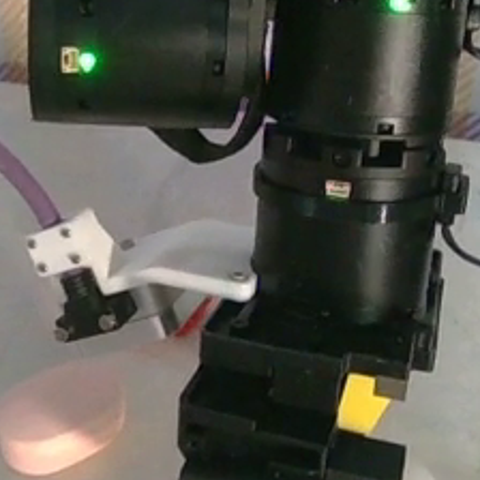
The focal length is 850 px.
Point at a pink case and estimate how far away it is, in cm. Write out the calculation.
Pixel: (61, 421)
Opposite edges: (42, 371), (80, 462)
Size in the image = √((80 − 42)² + (462 − 371)²) = 99 px
Actual size ≈ 4.4 cm
Depth = focal length × actual size ÷ size in the image = 850 × 4.4 ÷ 99 = 37.8 cm
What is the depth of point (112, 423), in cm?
36.8
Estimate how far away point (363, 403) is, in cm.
25.0
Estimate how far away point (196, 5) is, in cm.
21.8
